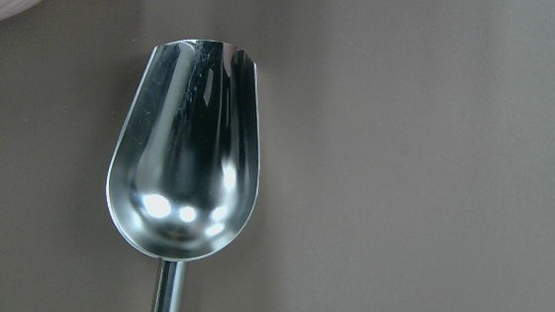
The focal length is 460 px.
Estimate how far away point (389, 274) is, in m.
0.335
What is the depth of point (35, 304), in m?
0.346
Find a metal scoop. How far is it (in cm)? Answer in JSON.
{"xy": [189, 154], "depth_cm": 30.0}
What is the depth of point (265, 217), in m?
0.334
